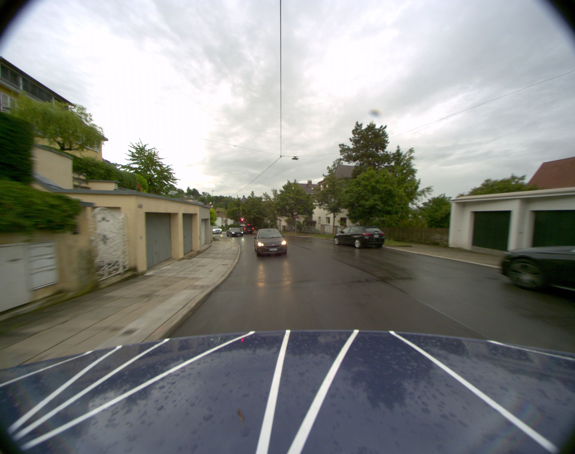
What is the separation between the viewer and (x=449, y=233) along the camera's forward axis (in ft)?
43.8

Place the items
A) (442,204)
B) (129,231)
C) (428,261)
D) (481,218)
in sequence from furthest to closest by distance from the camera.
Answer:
1. (442,204)
2. (481,218)
3. (428,261)
4. (129,231)

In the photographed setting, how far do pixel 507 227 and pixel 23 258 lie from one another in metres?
17.5

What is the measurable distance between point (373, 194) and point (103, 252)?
1637 centimetres

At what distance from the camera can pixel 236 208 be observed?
49421 mm

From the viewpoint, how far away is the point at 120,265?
231 inches

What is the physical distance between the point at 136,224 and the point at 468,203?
1656cm

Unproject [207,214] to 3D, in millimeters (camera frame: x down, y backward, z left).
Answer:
(-1199, -15969, 6410)

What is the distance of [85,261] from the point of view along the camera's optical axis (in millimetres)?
4501

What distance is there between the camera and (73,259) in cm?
423

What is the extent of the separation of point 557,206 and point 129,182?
24.8 m

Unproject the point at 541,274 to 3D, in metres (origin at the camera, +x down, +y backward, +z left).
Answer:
(0.92, -4.09, -5.12)

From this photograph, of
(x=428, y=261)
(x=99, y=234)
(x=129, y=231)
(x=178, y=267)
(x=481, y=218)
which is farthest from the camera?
(x=481, y=218)

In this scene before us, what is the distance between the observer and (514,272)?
459 cm

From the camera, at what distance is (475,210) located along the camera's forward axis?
481 inches

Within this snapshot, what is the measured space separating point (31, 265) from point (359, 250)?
12.8m

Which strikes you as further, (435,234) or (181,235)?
(435,234)

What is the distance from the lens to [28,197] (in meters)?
3.53

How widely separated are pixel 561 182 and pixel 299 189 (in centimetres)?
2751

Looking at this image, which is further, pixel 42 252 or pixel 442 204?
pixel 442 204

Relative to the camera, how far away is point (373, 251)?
12499 mm

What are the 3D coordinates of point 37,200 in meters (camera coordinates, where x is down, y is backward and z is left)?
(-0.52, -3.66, 4.55)

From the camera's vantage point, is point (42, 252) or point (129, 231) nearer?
point (42, 252)
